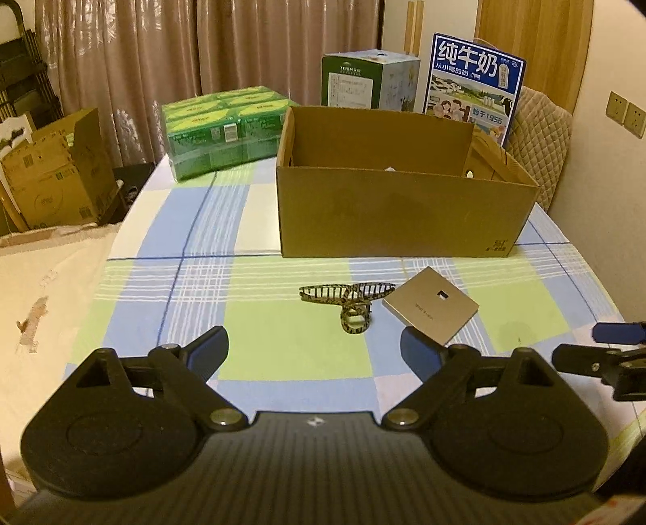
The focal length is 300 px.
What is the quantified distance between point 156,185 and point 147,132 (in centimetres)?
123.0

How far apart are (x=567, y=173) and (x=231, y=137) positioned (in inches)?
43.15

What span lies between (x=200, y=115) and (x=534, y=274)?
640mm

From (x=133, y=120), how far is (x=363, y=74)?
143.9 centimetres

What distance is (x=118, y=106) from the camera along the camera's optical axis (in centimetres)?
121.3

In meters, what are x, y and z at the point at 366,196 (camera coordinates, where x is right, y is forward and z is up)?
(0.054, 0.312, 0.065)

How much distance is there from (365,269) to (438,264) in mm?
103

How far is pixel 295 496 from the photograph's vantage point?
0.039m

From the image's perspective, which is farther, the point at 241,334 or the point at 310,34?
the point at 310,34

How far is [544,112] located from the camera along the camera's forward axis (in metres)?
0.628

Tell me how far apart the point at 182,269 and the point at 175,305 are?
5.6cm

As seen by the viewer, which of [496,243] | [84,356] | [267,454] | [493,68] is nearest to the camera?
[267,454]

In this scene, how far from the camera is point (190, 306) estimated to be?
32.0cm

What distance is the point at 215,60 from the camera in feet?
3.704

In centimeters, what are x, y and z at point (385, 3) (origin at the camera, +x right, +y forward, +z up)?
(32.5, 99.2, 117.6)

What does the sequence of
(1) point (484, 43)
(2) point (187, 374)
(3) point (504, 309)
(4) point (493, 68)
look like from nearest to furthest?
1. (2) point (187, 374)
2. (3) point (504, 309)
3. (4) point (493, 68)
4. (1) point (484, 43)

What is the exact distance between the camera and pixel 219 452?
0.048 meters

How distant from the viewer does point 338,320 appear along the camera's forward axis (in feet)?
1.034

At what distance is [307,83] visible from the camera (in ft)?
4.300

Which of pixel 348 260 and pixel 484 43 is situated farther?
pixel 484 43

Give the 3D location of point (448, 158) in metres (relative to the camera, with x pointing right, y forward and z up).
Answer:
(0.245, 0.496, 0.182)

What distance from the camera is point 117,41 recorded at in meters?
0.958
